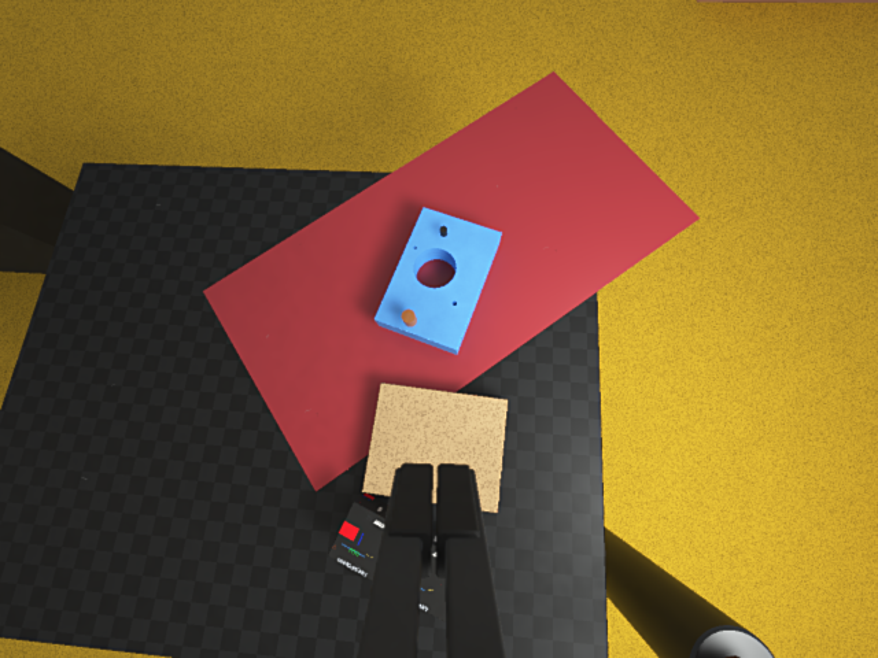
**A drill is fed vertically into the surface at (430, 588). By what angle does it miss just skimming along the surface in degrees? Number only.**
90

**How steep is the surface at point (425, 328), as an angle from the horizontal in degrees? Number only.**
1

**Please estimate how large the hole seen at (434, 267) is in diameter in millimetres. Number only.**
54

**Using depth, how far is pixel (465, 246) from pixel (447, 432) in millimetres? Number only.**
230

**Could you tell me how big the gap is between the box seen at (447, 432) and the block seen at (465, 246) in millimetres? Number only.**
49

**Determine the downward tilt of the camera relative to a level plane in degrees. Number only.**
76

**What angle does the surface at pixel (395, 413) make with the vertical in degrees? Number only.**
90

